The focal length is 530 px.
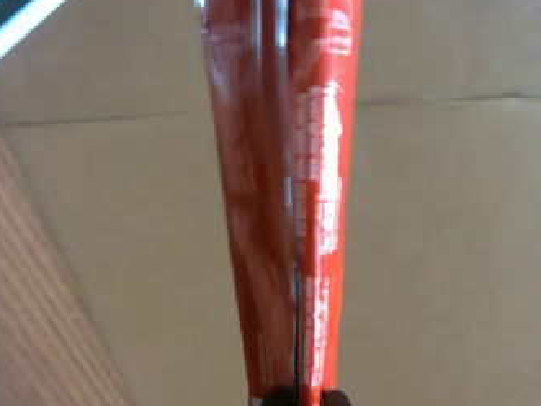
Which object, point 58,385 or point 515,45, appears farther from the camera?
point 58,385

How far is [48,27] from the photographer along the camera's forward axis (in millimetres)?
239

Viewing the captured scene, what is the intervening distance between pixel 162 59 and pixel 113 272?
0.458 feet

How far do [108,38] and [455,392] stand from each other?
32.6 cm

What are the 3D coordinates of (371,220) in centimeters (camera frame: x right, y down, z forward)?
(5.7, 1.0, 29.1)

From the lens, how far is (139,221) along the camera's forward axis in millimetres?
302

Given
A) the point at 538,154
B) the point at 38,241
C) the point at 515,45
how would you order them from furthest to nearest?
1. the point at 38,241
2. the point at 538,154
3. the point at 515,45

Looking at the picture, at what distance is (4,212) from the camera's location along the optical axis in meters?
0.25

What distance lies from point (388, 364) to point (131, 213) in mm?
203

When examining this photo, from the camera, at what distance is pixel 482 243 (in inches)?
11.58

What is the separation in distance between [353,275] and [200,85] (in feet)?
0.47

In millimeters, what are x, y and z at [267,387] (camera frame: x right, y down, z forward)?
(0, 31, 89)

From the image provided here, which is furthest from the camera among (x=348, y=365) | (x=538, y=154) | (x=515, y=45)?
(x=348, y=365)

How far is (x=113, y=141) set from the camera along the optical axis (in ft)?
0.89

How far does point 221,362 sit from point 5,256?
17.4cm

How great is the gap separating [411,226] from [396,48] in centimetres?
10.3

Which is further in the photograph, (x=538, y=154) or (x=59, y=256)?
(x=59, y=256)

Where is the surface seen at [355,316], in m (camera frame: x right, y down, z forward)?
(0.056, 0.074, 0.339)

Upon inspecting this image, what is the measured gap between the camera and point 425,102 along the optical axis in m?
0.25

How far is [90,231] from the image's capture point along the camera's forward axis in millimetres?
305

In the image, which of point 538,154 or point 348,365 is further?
point 348,365

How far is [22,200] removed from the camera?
0.881 feet

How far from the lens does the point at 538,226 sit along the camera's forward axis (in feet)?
0.93
